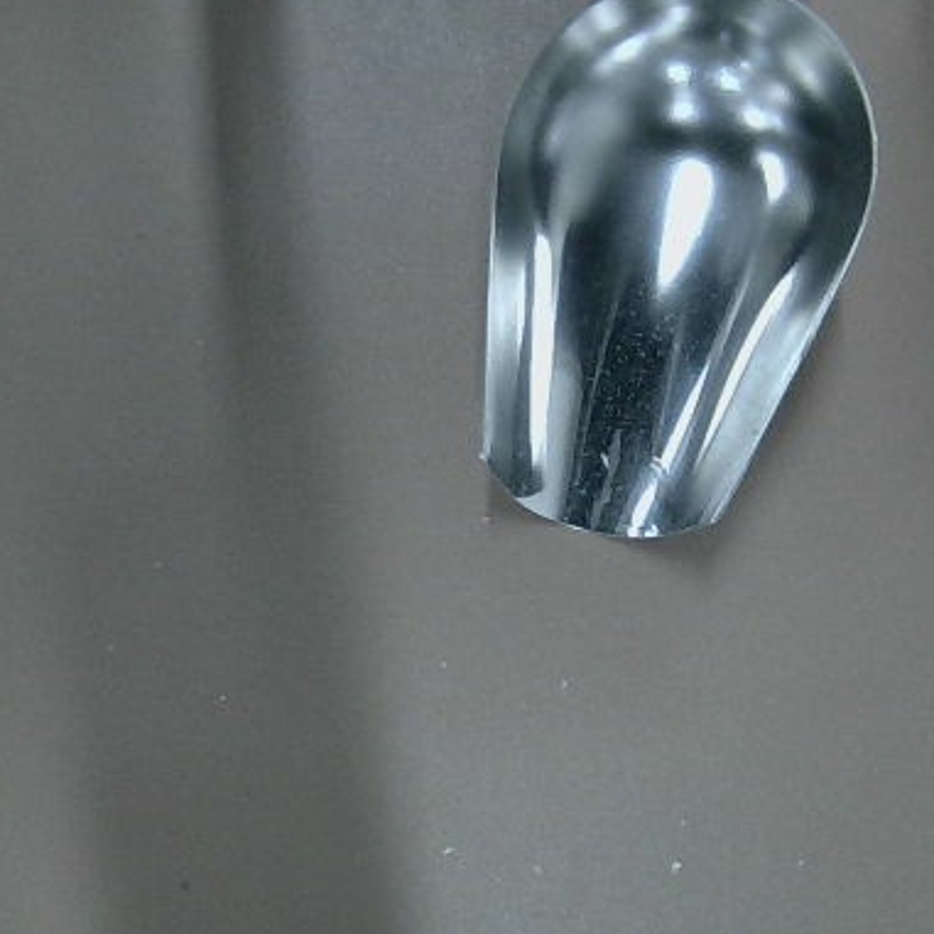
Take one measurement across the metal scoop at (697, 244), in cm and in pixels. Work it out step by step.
True size ≈ 9.4 cm
Edges: (496, 204), (842, 273)
Size in the image = √((842 - 496)² + (273 - 204)²) = 353 px
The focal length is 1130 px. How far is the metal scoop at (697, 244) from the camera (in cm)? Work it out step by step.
Distance from the camera = focal length × true size / size in the image = 1130 × 9.4 / 353 = 30.1 cm
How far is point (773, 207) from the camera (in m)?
0.30
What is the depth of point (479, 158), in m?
0.33
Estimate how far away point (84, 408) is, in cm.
33.4
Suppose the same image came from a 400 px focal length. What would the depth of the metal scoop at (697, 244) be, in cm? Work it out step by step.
Distance from the camera = focal length × true size / size in the image = 400 × 9.4 / 353 = 10.7 cm
